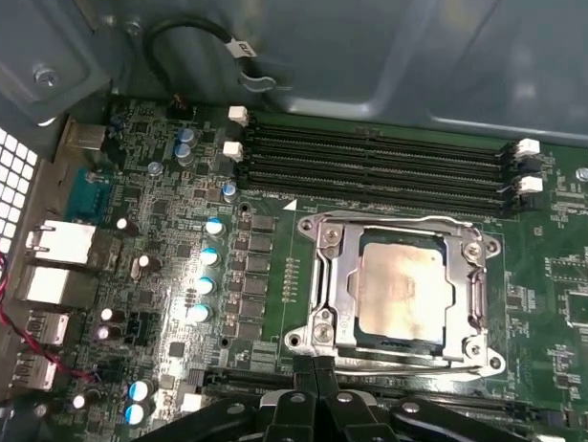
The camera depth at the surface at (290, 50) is 171 millimetres.
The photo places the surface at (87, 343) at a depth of 171 millimetres.
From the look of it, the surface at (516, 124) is 201 millimetres from the camera.
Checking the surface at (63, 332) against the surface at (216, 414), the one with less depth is the surface at (216, 414).
